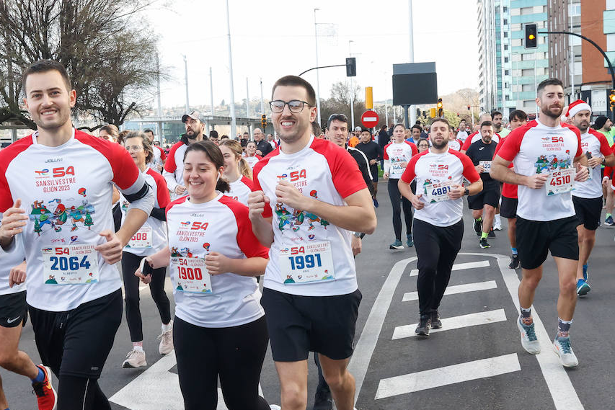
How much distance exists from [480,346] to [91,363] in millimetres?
4641

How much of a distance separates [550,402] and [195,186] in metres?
3.06

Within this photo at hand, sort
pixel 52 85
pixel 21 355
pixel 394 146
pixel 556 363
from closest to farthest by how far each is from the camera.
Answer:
1. pixel 52 85
2. pixel 21 355
3. pixel 556 363
4. pixel 394 146

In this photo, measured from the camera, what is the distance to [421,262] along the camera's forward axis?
8417 millimetres

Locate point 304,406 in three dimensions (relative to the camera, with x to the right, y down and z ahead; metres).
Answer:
(-0.01, 0.94, 4.11)

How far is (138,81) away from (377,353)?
3341cm

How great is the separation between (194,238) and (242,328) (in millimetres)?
516

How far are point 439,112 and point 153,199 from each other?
29911 millimetres

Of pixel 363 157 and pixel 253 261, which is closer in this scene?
pixel 253 261

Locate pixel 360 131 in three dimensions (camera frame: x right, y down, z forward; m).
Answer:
(1.19, -1.66, 20.27)

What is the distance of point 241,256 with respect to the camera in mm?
4496

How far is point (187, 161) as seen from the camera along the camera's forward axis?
4.53m

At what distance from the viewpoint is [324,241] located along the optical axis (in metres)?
4.38

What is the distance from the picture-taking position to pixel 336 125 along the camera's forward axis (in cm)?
1031

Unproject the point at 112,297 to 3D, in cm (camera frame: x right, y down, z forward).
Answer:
(-92, 44, 414)

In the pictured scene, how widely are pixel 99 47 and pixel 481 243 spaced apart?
91.0 ft

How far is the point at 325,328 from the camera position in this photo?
4.34 metres

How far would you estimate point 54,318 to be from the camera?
409 cm

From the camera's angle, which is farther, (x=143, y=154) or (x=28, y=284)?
(x=143, y=154)

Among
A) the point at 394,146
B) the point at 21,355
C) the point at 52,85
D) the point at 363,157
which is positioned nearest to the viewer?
the point at 52,85

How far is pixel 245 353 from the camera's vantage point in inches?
171

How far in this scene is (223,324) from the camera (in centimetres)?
431
